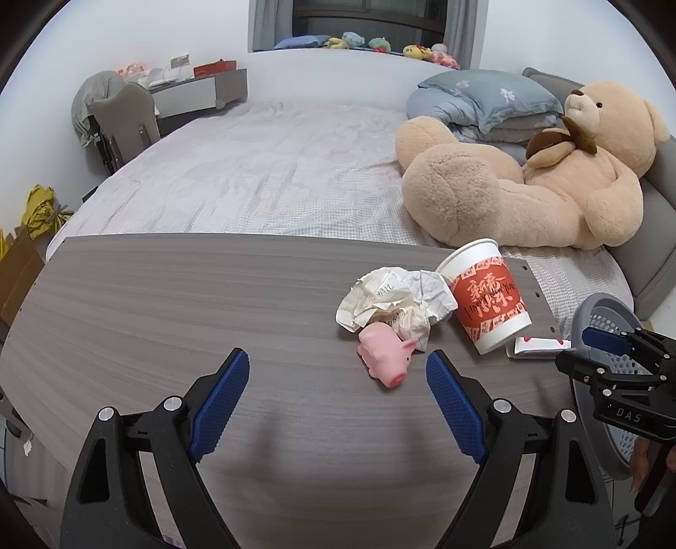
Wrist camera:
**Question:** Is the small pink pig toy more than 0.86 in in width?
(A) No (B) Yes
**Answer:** (B) Yes

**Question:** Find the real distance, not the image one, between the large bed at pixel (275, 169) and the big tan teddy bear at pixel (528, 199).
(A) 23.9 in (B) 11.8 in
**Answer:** (A) 23.9 in

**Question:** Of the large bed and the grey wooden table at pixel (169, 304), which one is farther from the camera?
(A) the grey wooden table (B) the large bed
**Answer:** (B) the large bed

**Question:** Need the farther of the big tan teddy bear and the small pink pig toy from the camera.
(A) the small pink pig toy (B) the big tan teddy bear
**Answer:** (B) the big tan teddy bear

